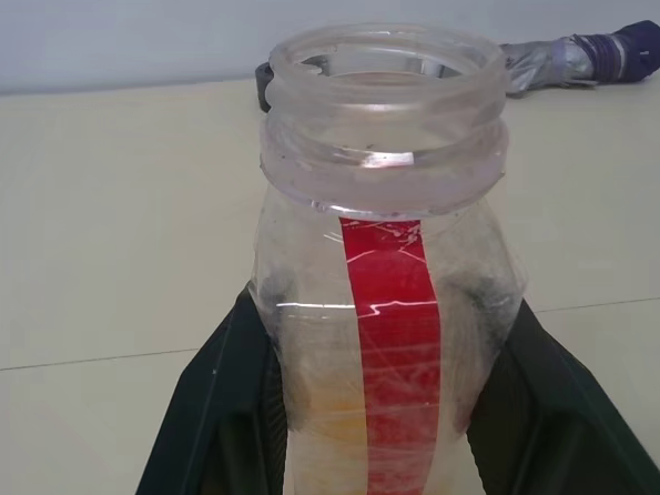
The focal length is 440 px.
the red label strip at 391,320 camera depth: 2.4in
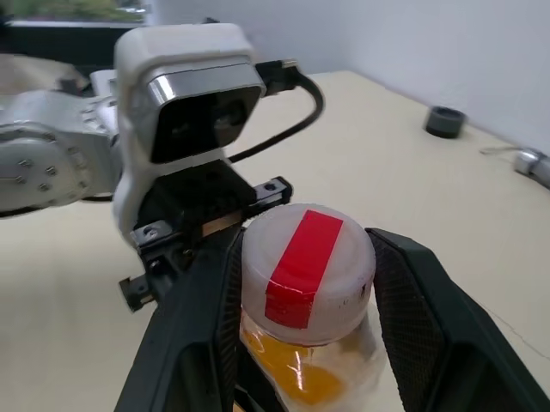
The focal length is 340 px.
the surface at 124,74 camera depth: 4.6in
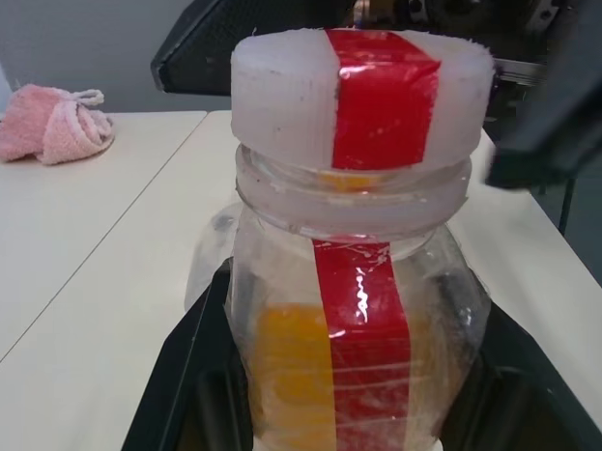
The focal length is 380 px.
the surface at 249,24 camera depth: 3.1in
